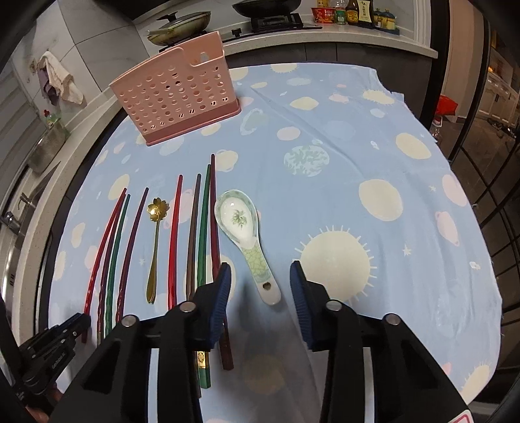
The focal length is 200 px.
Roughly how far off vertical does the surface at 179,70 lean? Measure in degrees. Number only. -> 3
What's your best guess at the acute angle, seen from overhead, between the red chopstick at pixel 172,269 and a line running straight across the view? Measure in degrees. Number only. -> 82
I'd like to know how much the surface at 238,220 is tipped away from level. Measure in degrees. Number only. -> 7
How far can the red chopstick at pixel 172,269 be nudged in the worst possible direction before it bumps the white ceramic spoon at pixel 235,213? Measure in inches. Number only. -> 1.9
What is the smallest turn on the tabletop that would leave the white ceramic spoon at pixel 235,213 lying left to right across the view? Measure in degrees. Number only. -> 67
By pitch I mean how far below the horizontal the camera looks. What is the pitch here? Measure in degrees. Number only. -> 56
